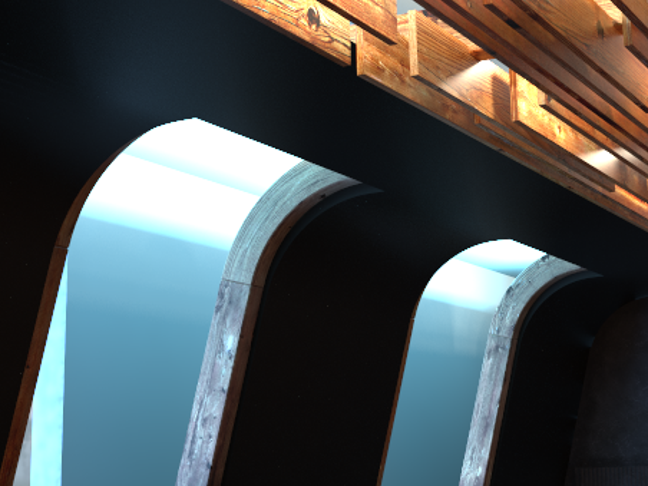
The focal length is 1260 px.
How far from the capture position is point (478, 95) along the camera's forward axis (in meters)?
4.06

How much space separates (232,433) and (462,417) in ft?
16.6

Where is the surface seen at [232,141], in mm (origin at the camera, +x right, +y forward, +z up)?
(-497, 6928, 562)

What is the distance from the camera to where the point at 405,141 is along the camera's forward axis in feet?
16.1

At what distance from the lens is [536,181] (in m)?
5.66

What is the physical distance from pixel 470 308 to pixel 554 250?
374 cm

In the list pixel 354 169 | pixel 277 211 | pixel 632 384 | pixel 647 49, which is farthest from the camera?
pixel 632 384

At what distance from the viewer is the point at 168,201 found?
748 centimetres

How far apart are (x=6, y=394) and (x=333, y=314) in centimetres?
226

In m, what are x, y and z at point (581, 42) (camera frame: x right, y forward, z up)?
(0.73, 3.48, 0.57)

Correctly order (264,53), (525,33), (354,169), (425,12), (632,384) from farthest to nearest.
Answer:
(632,384) → (354,169) → (425,12) → (264,53) → (525,33)

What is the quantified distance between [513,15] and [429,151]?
6.13ft

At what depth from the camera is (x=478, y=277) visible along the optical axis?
1144 cm

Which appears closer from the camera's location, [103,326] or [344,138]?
[344,138]

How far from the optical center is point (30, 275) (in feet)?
15.5

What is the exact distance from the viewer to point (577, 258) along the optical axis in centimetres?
786

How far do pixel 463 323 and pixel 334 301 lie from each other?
15.1 ft

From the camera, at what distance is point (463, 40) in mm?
4043

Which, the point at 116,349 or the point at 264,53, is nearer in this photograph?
the point at 264,53

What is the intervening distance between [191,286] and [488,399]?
2443 millimetres

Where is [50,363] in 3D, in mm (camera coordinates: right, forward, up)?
(-1398, 6615, -612)

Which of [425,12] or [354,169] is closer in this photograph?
[425,12]

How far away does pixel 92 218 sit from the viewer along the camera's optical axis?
6867mm
